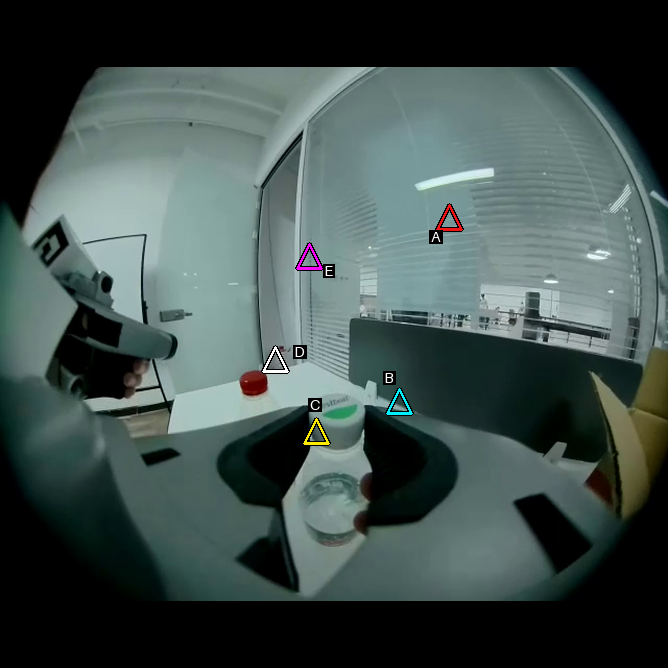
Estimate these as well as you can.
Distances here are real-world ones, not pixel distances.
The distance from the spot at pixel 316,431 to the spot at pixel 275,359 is 1.910 m.
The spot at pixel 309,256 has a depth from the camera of 0.754 m.
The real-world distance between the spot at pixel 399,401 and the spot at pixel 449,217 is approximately 0.534 m.
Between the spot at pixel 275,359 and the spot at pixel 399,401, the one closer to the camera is the spot at pixel 399,401.
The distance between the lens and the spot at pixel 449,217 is 0.312 m.
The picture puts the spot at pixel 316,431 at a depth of 0.087 m.
